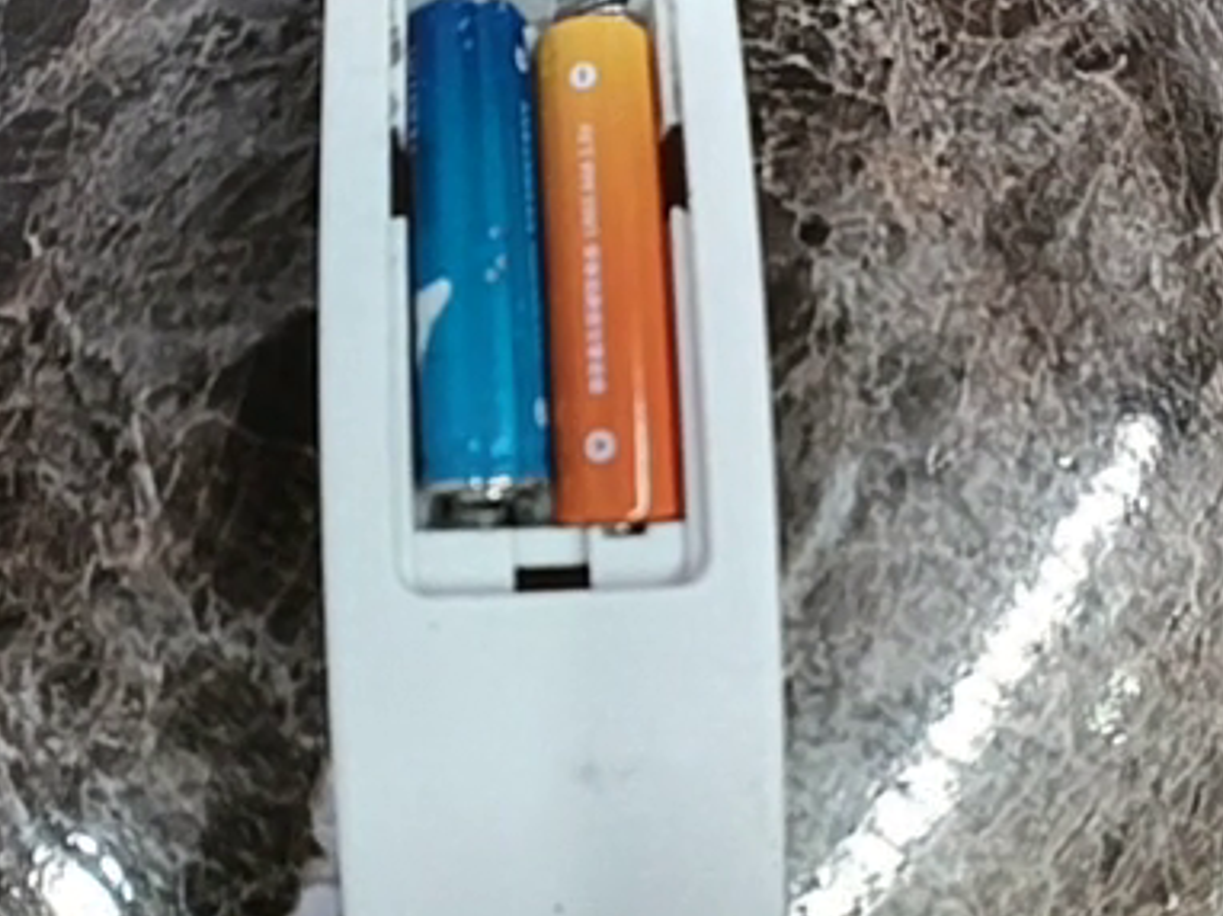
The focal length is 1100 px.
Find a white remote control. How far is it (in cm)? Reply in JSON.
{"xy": [561, 895], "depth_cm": 7.9}
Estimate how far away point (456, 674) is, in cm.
8.1
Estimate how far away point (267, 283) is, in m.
0.105
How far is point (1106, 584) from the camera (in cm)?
10.9
